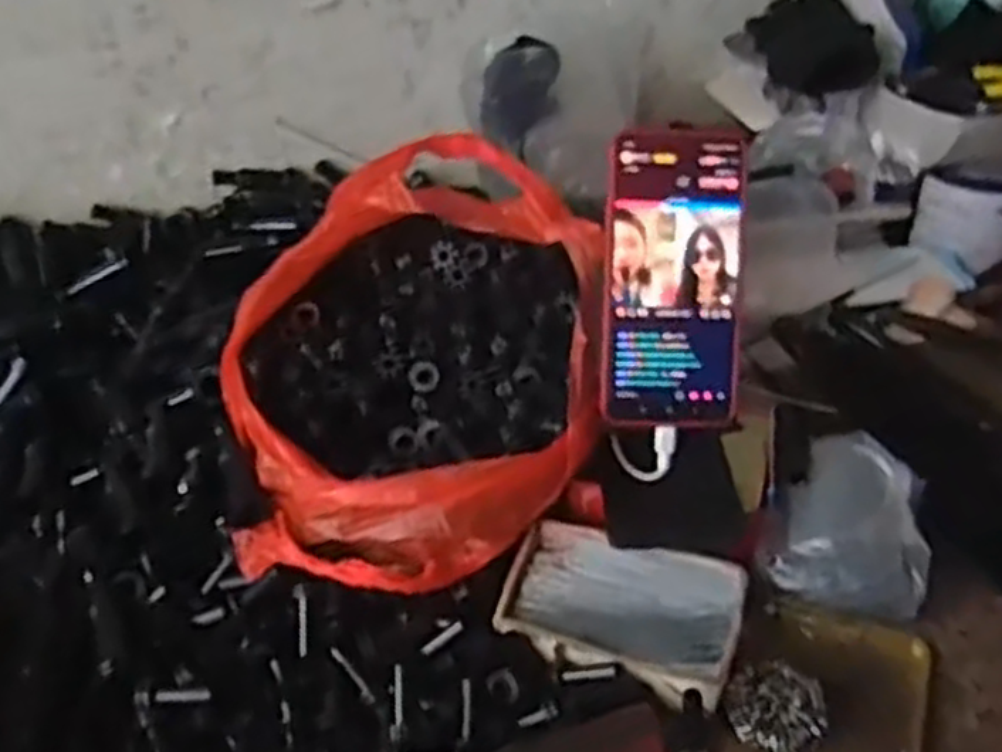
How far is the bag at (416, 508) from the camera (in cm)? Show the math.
Opposite edges: (422, 138), (422, 593)
Physical size across the view ≈ 26.9 cm
Size in pixels = 593 - 138 = 455 px
Focal length ≈ 1010 px
Distance from the camera = focal length · physical size / size in pixels = 1010 · 26.9 / 455 = 59.7 cm
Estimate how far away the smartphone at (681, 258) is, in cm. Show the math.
Opposite edges: (679, 127), (666, 425)
Physical size across the view ≈ 16.6 cm
Size in pixels = √((679 - 666)² + (425 - 127)²) = 298 px
Distance from the camera = focal length · physical size / size in pixels = 1010 · 16.6 / 298 = 56.3 cm
